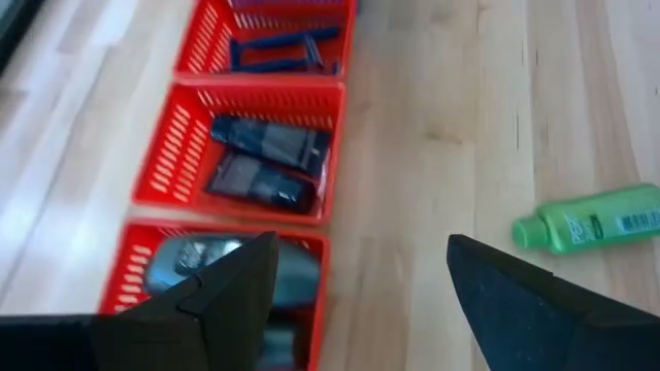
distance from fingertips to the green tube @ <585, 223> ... 20.5 cm
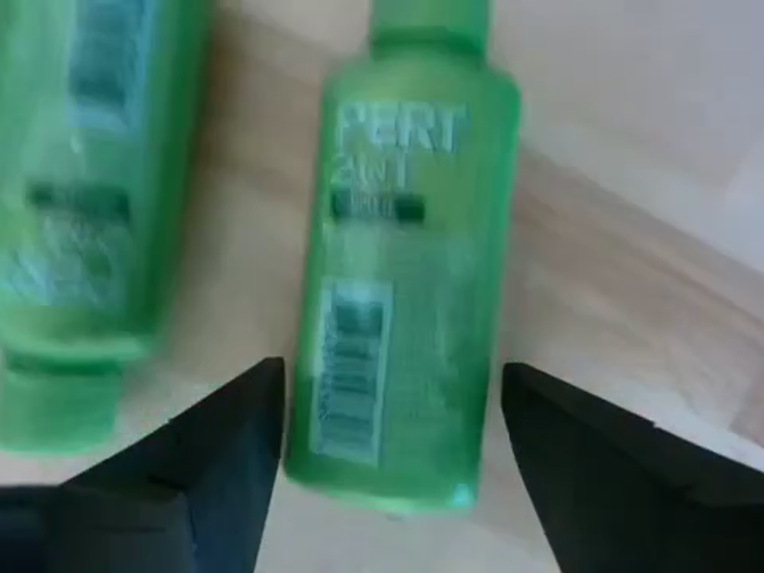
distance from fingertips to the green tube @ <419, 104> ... 5.5 cm
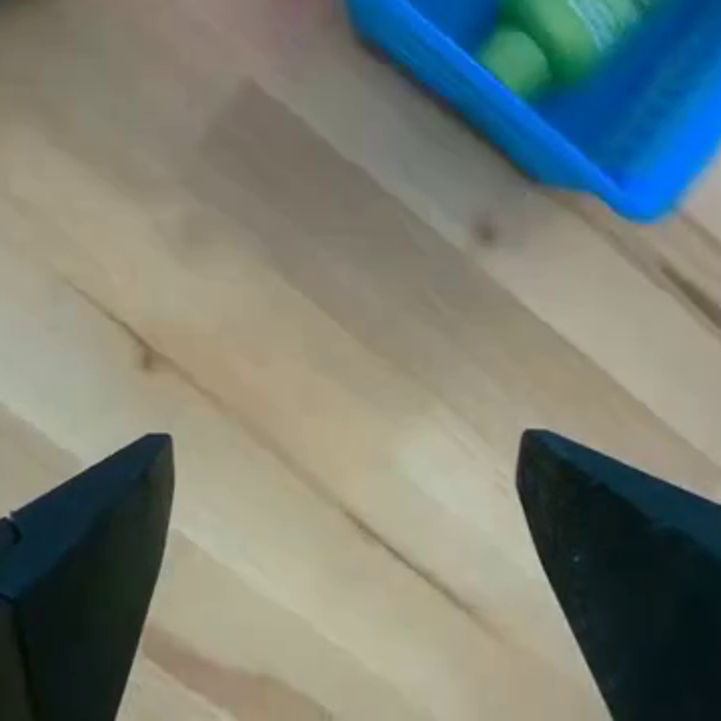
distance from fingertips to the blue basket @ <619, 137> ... 15.6 cm
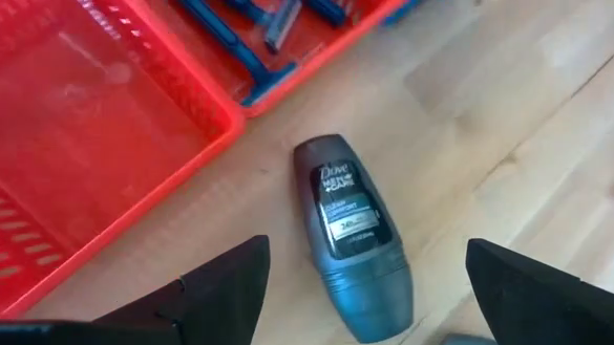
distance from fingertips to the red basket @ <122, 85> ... 16.5 cm
